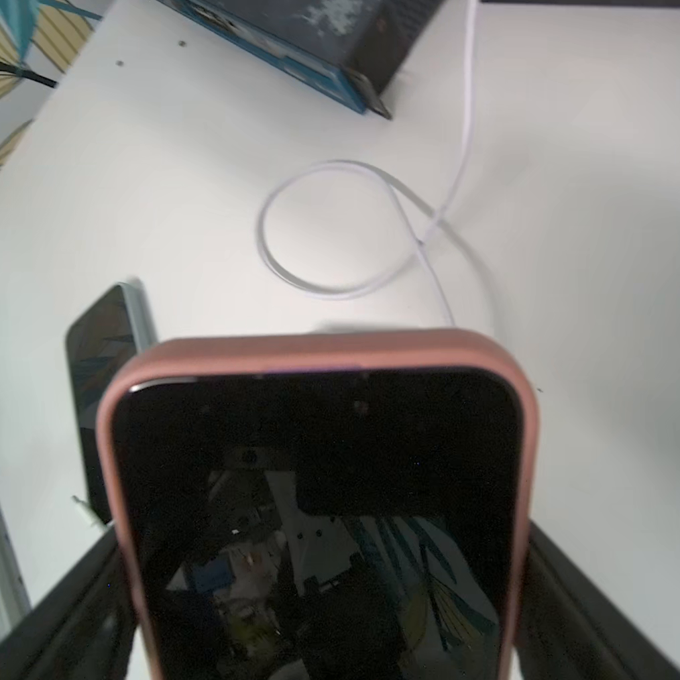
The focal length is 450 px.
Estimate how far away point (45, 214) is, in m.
0.437
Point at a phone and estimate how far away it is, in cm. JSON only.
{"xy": [321, 468], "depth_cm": 7.6}
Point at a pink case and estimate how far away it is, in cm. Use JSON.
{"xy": [406, 348], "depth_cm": 7.2}
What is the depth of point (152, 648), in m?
0.084
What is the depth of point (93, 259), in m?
0.383
